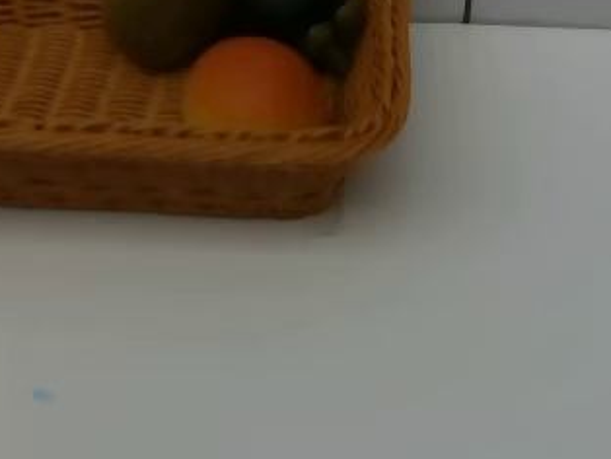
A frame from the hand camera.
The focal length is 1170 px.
Prompt: Does pixel x=606, y=368 appear closer to the camera than pixel x=555, y=32 in this picture? Return a boolean.
Response: true

Prompt: Give the depth of pixel x=555, y=8 relative to the camera. Round it. Tell me briefly.
Response: The camera is 0.71 m from pixel x=555, y=8.

Prompt: In this picture, how far from the camera is pixel x=133, y=107? Round it. Tell me briefly.
Response: Roughly 0.65 m.

Prompt: Can you measure pixel x=333, y=362 to pixel x=133, y=107? Round it. Tell me briefly.
Response: Roughly 0.21 m.

